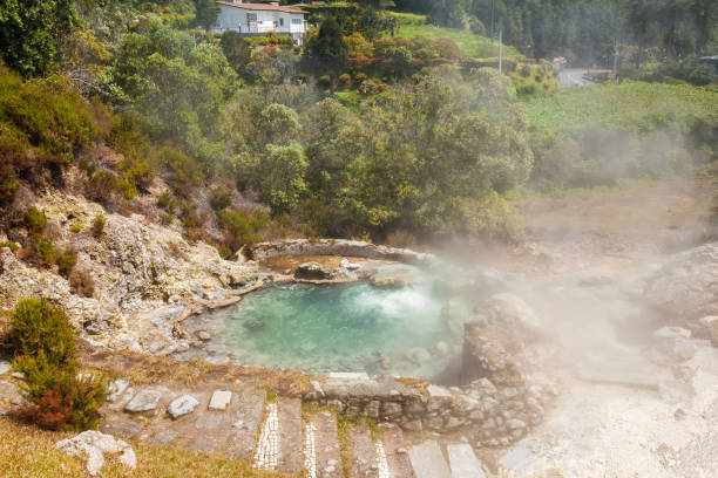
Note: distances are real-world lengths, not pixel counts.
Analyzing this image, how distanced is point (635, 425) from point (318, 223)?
15.2 m

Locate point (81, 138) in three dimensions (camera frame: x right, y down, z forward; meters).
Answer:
(-9.37, -3.39, 14.21)

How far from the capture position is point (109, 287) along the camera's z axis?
1227cm

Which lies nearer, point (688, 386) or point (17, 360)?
point (17, 360)

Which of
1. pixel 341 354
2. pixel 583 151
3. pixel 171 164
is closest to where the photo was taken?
pixel 341 354

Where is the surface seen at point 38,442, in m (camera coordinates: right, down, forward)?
(-4.12, 2.61, 5.40)

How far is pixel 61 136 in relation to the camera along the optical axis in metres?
13.4

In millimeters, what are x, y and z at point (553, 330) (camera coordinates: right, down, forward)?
(5222, 2477, 11320)

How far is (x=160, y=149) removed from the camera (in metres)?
18.0

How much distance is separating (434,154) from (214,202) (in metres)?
10.4

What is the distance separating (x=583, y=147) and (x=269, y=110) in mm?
24461

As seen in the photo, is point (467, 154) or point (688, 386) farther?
point (467, 154)

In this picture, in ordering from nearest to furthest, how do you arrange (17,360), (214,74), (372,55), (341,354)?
(17,360)
(341,354)
(214,74)
(372,55)

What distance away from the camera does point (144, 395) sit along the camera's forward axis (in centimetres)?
780

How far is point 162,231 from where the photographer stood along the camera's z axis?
15.4 metres

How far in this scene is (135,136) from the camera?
17.1 m

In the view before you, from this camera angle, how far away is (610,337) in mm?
11383

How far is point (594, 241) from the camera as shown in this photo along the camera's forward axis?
66.6ft

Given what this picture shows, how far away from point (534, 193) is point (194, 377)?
25.8 meters

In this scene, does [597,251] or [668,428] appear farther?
[597,251]

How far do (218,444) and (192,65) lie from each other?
19.3 metres

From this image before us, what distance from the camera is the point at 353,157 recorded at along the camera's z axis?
21266 millimetres

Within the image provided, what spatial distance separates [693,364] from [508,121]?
47.1 ft
